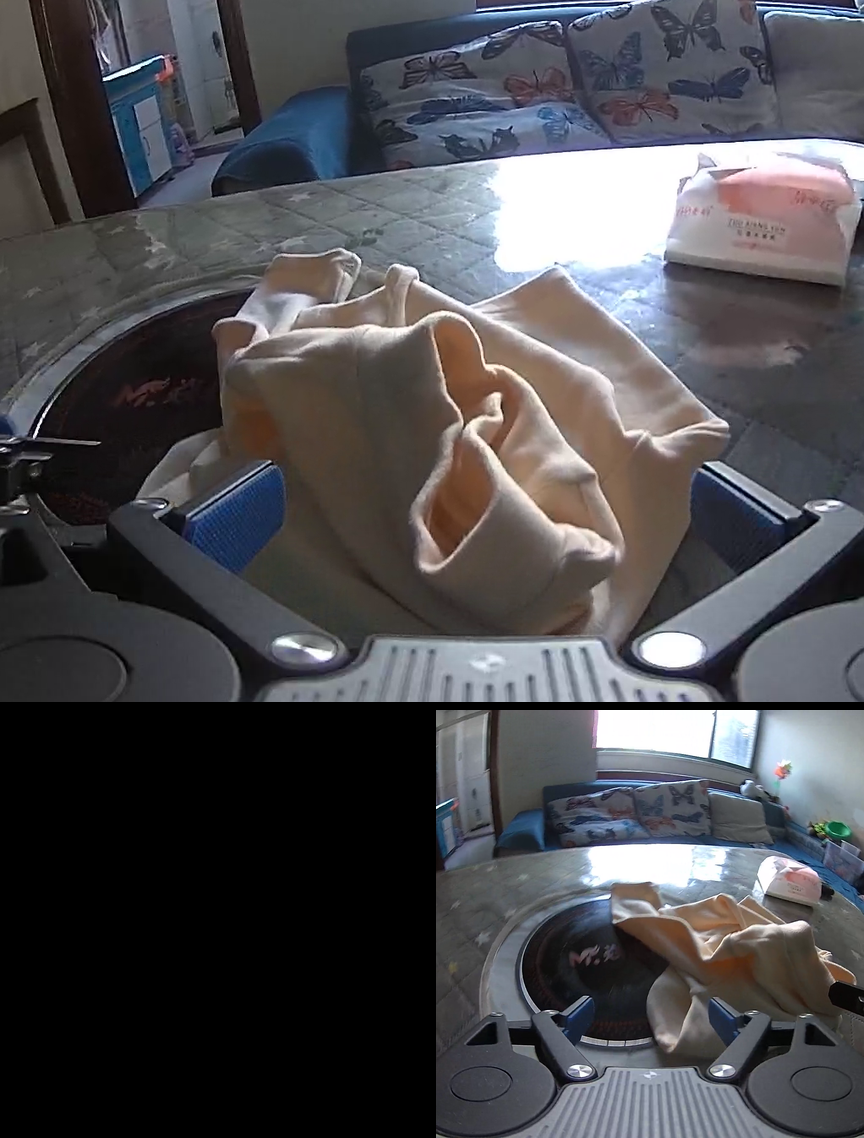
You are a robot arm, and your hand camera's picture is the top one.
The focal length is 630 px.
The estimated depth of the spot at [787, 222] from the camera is 33 cm.
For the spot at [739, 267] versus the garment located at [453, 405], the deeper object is the spot at [739, 267].
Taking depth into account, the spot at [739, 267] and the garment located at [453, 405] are 25 cm apart.
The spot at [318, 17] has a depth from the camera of 183 cm.
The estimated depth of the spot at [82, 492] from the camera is 29 cm.
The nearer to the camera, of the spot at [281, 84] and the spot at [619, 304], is the spot at [619, 304].
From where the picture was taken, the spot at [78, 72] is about 204 cm away.
